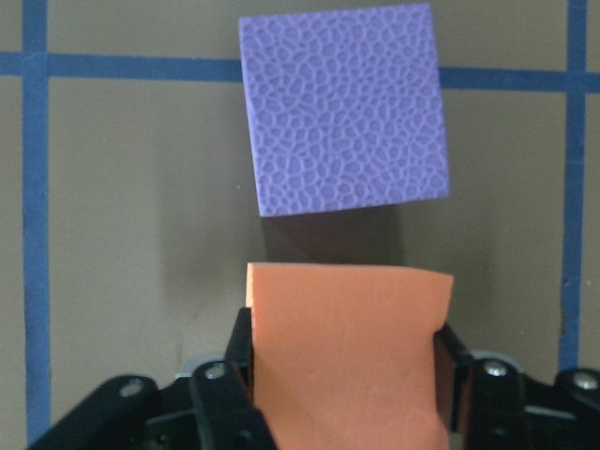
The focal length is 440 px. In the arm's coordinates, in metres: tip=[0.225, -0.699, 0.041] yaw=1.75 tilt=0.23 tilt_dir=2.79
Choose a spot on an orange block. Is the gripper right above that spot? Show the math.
Orange block: pixel (342, 333)
Where the gripper would land: (339, 330)
Offset right in the image ≈ -0.003 m
Offset up in the image ≈ 0.006 m
Image right, in the arm's axes = (cos(yaw), sin(yaw)) = (cos(1.75), sin(1.75)) = (-0.178, 0.984)
Image up, in the arm's axes = (-sin(yaw), cos(yaw)) = (-0.984, -0.178)
Move = offset right · image right + offset up · image up = -0.003 · (-0.178, 0.984) + 0.006 · (-0.984, -0.178) = (-0.005, -0.004) m
Target = tip + move = (0.225, -0.699) + (-0.005, -0.004) = (0.220, -0.703) m
Distance to move = √((-0.005)² + (-0.004)²) = 0.006 m
Lined up (within 0.02 m)? 0.006 < 0.02, so yes
